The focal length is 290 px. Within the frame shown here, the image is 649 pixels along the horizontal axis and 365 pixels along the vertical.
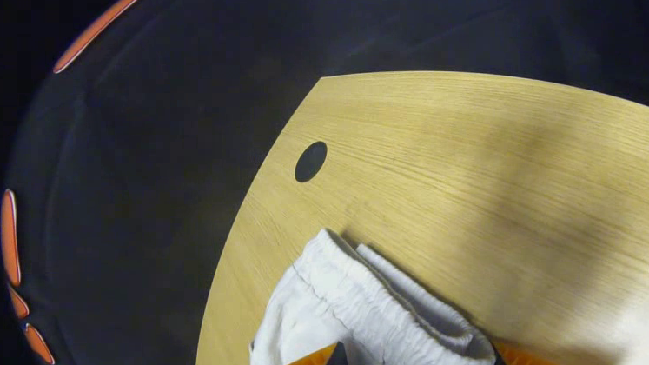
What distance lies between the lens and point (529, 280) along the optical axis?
0.116m

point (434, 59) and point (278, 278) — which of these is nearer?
point (278, 278)

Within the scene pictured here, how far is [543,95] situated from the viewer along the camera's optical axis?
167mm

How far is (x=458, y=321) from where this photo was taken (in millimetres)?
126

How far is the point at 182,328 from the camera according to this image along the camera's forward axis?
0.448m

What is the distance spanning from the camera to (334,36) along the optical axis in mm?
417

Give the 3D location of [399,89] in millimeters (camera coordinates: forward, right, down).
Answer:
(314, 81, -132)

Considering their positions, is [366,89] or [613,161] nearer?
[613,161]

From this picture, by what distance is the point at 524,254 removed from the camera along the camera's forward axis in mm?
127

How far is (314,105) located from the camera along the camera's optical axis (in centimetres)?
46.6

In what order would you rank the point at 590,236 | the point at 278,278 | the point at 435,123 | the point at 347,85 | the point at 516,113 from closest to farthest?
1. the point at 590,236
2. the point at 516,113
3. the point at 435,123
4. the point at 278,278
5. the point at 347,85

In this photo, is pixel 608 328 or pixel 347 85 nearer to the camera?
pixel 608 328

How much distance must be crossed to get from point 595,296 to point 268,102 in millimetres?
504

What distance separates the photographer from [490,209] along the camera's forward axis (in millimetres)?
159

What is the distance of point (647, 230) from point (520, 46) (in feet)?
1.706

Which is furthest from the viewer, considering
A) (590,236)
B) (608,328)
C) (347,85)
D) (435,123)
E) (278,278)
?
(347,85)

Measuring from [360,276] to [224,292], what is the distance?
0.338 metres

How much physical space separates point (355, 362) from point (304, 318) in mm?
57

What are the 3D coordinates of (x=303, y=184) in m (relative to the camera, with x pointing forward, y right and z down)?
(0.353, -0.027, 0.002)

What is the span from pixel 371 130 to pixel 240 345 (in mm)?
359

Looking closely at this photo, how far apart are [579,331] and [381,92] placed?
0.345 metres

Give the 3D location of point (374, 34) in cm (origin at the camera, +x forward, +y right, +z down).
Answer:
(41.7, 6.1, -29.6)

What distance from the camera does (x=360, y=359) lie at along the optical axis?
0.444 ft
